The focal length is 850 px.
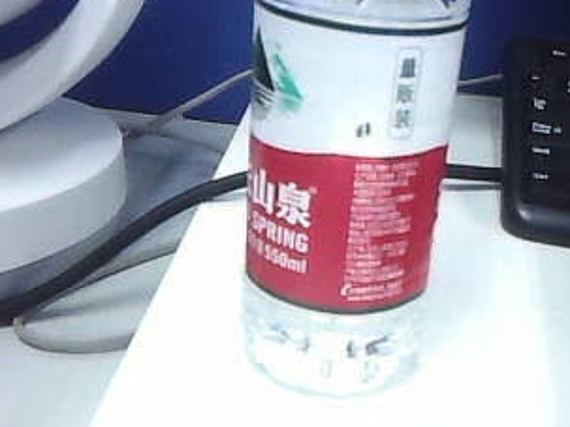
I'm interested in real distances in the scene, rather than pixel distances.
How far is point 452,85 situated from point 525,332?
122 millimetres

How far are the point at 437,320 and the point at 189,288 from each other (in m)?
0.098

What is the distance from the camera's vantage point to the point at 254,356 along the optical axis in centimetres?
29.4

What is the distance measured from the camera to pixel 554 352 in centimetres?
31.6

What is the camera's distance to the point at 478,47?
0.587 m

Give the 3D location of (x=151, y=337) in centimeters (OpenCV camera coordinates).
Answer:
(-4.6, 4.4, 31.0)

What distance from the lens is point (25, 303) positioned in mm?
414

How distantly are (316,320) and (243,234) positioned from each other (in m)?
0.117

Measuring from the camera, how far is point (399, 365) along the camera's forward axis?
289 millimetres

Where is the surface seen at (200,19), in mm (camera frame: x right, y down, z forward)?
(-58, -134, 605)

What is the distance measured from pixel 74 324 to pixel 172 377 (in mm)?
134

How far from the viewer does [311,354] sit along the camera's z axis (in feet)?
0.912

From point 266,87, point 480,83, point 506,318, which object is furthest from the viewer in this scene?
point 480,83

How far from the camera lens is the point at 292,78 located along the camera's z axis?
241 millimetres

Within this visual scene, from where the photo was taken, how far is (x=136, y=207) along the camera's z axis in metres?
0.505

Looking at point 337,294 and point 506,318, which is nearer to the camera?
point 337,294

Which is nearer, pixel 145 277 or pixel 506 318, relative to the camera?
pixel 506 318
